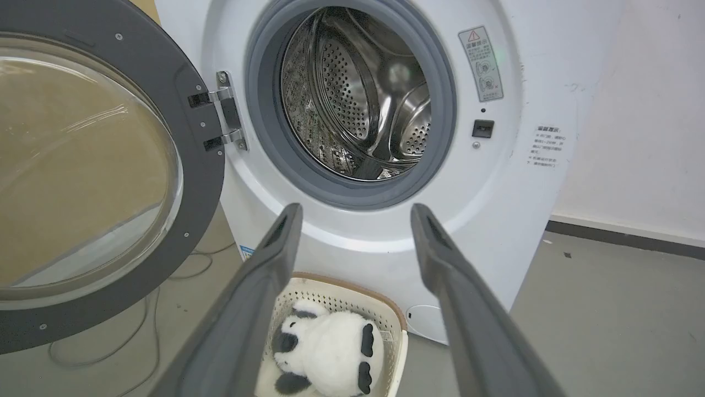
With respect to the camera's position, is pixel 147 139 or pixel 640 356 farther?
pixel 640 356

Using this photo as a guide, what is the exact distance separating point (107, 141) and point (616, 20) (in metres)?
0.554

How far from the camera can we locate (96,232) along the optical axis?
13.55 inches

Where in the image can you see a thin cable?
(137, 331)

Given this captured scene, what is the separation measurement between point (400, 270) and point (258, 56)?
16.77 inches

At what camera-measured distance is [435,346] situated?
58.6 cm

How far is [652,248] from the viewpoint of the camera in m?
0.746

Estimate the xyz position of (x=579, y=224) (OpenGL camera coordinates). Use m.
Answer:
(0.686, -0.081, -0.794)

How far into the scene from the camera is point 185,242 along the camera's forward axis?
1.517 ft

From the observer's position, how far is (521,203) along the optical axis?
1.131 feet

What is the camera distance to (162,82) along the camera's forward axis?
0.373 m

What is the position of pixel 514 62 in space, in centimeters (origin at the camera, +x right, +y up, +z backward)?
(17.1, 14.3, -27.9)

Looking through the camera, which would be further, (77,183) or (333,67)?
(333,67)

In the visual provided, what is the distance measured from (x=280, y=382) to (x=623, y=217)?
3.222 feet

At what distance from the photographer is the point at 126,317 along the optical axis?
27.11 inches

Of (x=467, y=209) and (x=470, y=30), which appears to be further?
(x=467, y=209)

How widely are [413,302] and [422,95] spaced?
0.495 metres

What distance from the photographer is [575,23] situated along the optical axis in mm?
238
